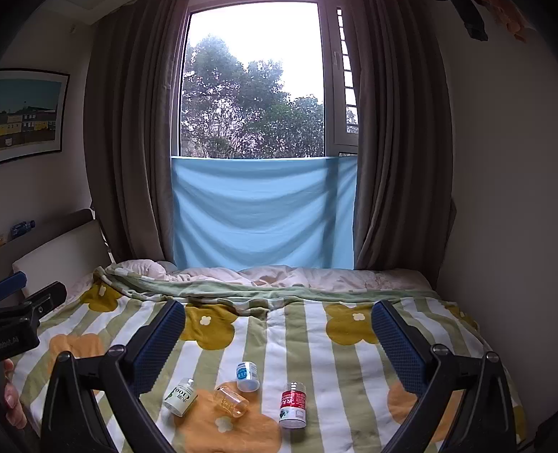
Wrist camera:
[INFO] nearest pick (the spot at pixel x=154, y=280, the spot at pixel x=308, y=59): the spot at pixel x=154, y=280
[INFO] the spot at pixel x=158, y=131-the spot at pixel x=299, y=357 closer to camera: the spot at pixel x=299, y=357
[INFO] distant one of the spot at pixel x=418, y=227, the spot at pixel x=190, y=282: the spot at pixel x=418, y=227
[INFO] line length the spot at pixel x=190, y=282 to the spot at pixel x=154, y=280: 7 inches
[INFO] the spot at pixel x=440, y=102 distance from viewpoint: 31 inches
